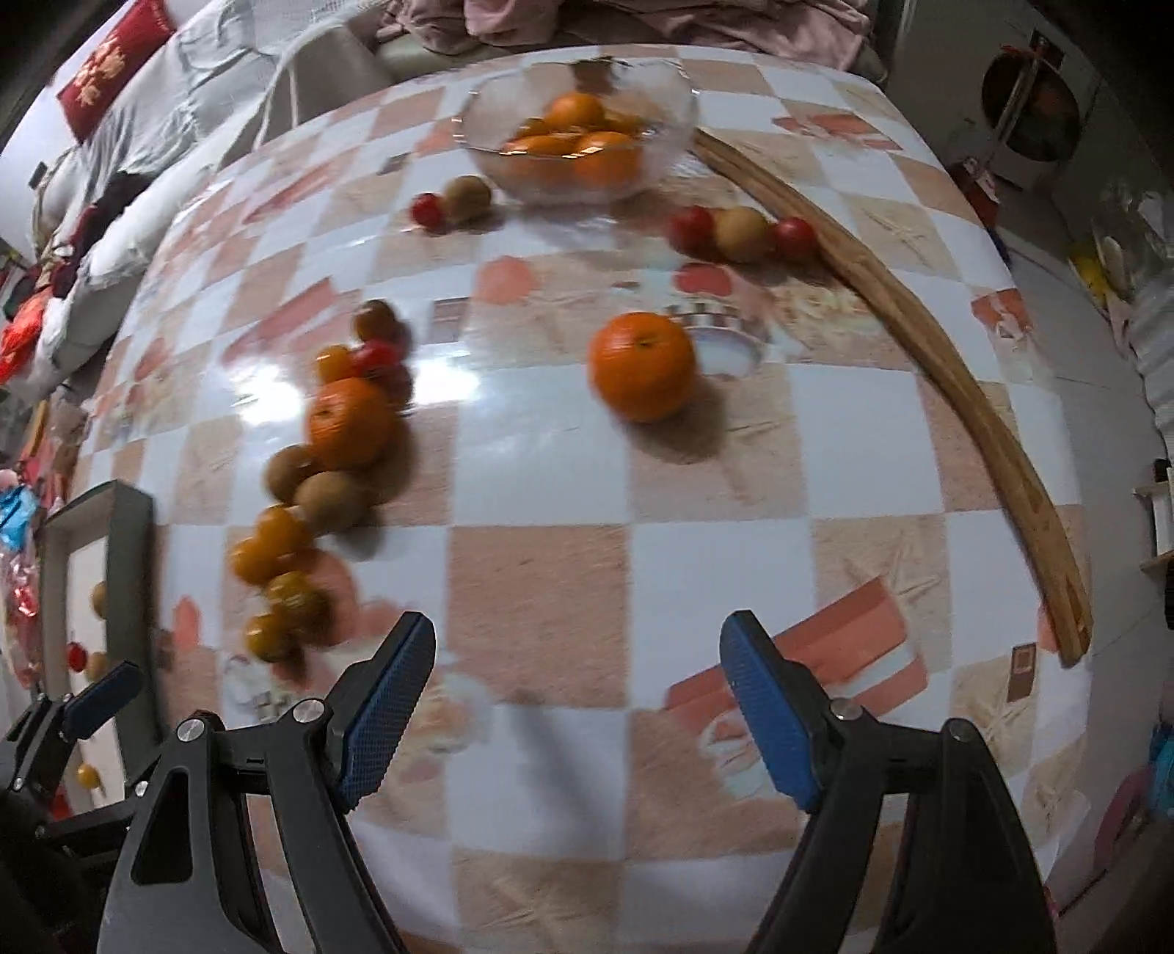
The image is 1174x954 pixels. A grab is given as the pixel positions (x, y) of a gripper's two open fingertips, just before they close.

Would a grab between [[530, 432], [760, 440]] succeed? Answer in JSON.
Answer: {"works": false, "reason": "slips"}

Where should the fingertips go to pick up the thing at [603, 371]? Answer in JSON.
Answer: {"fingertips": [[566, 382], [722, 387]]}

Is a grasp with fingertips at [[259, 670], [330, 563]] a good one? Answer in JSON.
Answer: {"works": true}

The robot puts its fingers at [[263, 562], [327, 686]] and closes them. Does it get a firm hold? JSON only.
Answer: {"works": false, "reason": "blocked"}

